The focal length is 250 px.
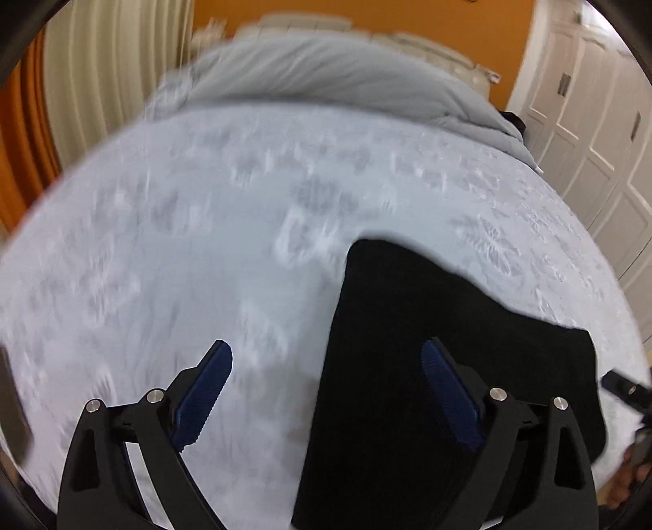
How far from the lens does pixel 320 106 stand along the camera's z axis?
67.4 centimetres

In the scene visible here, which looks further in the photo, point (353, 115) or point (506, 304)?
point (353, 115)

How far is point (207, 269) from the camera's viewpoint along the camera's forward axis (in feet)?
0.730

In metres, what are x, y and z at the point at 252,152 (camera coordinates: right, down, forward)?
(-0.133, -0.213, 0.393)

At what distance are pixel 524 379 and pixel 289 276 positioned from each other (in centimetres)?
26.0

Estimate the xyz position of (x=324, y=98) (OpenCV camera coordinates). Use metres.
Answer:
(-0.010, -0.595, 0.708)

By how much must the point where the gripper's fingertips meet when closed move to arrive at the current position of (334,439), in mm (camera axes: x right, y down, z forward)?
(5, 70, 5)

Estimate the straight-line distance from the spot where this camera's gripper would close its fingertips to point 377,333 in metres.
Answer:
0.073

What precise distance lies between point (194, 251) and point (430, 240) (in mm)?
276

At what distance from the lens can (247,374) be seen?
169mm

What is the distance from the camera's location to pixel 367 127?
1.892 ft

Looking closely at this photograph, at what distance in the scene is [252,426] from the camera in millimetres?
145

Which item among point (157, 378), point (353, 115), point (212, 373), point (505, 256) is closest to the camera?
point (212, 373)

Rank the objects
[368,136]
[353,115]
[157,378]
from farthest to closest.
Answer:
1. [353,115]
2. [368,136]
3. [157,378]

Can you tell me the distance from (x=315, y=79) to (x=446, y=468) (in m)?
0.915

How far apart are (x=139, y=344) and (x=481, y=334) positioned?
0.308 metres

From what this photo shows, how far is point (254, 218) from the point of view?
10.93 inches

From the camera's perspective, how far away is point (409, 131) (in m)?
0.633

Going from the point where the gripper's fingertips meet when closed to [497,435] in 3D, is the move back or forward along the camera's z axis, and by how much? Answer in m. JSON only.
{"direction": "back", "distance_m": 0.084}

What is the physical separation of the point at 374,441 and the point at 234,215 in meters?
0.267

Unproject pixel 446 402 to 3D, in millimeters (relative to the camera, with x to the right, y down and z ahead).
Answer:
(46, 50, 81)

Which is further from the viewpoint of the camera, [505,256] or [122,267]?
[505,256]

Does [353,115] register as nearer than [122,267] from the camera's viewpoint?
No

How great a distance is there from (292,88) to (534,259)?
31.95 inches

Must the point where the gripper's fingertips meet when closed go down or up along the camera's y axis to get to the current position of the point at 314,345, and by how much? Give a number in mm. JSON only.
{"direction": "down", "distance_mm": 22}

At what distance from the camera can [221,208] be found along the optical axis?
11.11 inches

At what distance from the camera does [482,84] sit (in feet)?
3.864
